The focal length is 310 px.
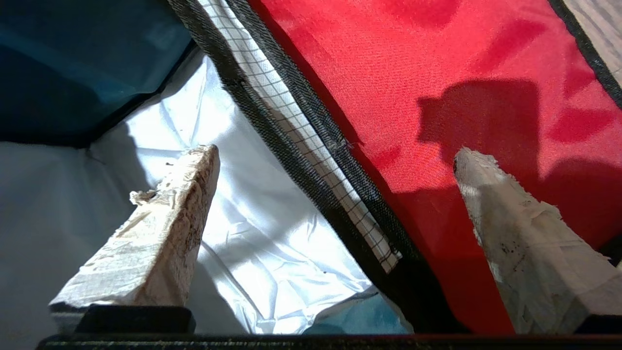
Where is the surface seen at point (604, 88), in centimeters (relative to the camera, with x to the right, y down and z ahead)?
(17.5, -5.2, 18.7)

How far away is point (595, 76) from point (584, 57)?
0.53 inches

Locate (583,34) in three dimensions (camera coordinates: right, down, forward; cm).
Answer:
(16.3, -8.5, 18.8)

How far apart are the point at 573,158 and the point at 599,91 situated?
0.137ft

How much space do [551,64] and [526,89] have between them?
0.061ft

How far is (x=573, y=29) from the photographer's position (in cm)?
18.8

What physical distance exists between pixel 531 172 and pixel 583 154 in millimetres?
30

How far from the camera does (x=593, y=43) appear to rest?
0.615 ft

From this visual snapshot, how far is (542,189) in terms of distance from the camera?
0.203 meters

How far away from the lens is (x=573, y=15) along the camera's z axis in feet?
0.615

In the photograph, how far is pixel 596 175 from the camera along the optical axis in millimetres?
193

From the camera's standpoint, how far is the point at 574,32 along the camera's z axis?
0.188 metres

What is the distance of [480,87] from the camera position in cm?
20.6

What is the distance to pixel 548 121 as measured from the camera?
0.199 meters

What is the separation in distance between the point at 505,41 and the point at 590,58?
0.156 ft

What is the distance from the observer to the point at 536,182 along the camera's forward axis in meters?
0.204

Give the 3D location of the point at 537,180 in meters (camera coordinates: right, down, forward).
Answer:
(0.147, 0.003, 0.205)
